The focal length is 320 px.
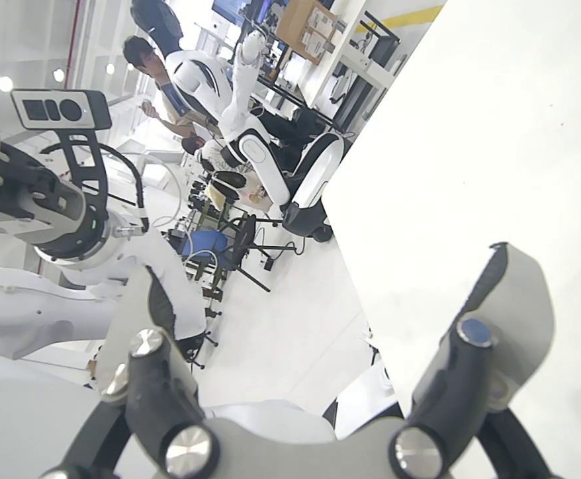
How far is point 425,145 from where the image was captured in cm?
39.0

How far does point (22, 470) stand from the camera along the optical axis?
0.925 feet

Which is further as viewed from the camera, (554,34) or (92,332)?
(92,332)

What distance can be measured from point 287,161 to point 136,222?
2181 mm

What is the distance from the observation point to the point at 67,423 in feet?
1.115

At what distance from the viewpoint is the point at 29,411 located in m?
0.328

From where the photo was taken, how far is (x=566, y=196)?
0.211m

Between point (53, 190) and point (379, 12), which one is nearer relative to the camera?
point (53, 190)

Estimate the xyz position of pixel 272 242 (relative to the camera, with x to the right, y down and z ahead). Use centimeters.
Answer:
(-15.2, 3.2, 333.1)

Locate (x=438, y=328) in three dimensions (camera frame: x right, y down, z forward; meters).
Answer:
(0.142, 0.084, 0.268)

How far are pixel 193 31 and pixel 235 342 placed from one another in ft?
15.652

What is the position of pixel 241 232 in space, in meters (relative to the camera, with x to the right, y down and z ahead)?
(-0.419, -0.064, 2.795)

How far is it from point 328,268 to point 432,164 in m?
1.654

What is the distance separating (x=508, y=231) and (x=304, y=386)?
1.803m

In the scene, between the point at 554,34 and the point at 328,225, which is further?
the point at 328,225

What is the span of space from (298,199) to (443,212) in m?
1.651

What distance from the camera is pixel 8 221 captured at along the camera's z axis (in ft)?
0.771

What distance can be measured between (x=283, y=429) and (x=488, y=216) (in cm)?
40.2

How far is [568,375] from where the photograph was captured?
0.557ft

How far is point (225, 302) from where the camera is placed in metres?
4.470

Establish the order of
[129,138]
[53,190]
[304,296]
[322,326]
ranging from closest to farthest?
[53,190]
[322,326]
[304,296]
[129,138]

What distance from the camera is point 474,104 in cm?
33.7

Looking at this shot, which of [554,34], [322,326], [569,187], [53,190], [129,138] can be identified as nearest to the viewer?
[569,187]
